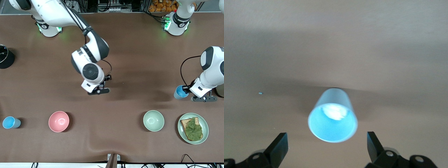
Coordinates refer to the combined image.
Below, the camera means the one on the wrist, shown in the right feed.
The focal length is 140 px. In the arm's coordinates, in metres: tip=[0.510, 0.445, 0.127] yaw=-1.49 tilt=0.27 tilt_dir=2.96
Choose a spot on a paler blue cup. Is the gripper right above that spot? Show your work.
Paler blue cup: at (333, 117)
Where the gripper would land: (335, 92)
Error right in the image ~ -0.001 m
Error up in the image ~ -0.042 m
Image right, in the arm's axes = (cos(yaw), sin(yaw)) = (cos(-1.49), sin(-1.49)) = (0.081, -0.997)
Image up, in the arm's axes = (-sin(yaw), cos(yaw)) = (0.997, 0.081)
Move = error right * image right + error up * image up = -0.001 * (0.081, -0.997) + (-0.042) * (0.997, 0.081) = (-0.042, -0.002) m
New position = tip + move = (0.510, 0.445) + (-0.042, -0.002) = (0.468, 0.443) m
Distance to move = sqrt((-0.042)**2 + (-0.002)**2) = 0.042 m
Lined up (within 0.02 m)? 0.042 >= 0.02, so no
